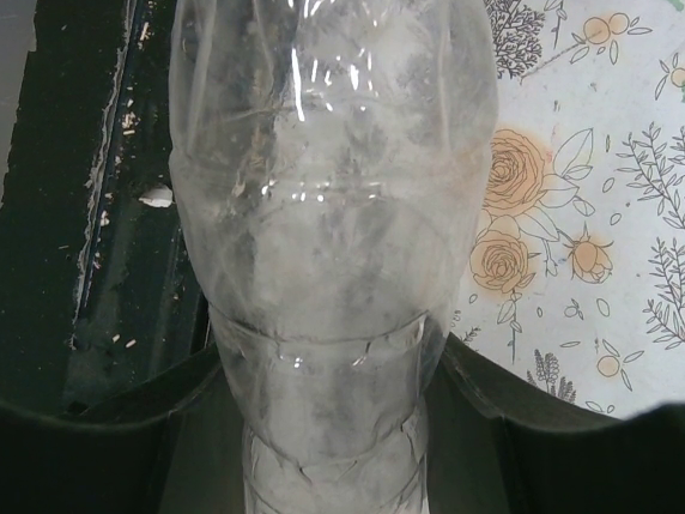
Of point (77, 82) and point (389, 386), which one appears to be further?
point (77, 82)

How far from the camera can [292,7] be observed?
64 millimetres

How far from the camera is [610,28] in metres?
0.212

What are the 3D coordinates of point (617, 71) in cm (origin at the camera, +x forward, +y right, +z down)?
(21.0, 12.4, -8.4)

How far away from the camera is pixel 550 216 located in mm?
211

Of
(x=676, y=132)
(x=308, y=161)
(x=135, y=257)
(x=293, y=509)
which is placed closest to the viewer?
(x=308, y=161)

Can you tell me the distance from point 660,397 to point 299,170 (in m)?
0.210

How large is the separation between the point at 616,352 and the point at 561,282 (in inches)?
1.51

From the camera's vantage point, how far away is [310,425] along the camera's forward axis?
3.09 inches

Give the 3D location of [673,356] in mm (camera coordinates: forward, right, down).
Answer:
(200, 143, 43)

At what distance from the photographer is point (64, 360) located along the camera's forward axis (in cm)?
23.7

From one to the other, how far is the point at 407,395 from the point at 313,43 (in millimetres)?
59

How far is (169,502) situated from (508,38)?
22.9cm

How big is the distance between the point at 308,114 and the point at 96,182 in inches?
8.37

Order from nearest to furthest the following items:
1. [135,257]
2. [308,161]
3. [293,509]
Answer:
[308,161] < [293,509] < [135,257]

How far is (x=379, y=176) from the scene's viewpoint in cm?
6.6

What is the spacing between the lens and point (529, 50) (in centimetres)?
21.6

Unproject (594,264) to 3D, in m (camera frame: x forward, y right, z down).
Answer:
(0.207, 0.112, 0.003)

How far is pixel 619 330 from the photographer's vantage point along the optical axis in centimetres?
20.4

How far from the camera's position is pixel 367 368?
7.5cm

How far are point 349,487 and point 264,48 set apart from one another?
0.075 meters

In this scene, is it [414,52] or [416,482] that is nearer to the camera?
[414,52]
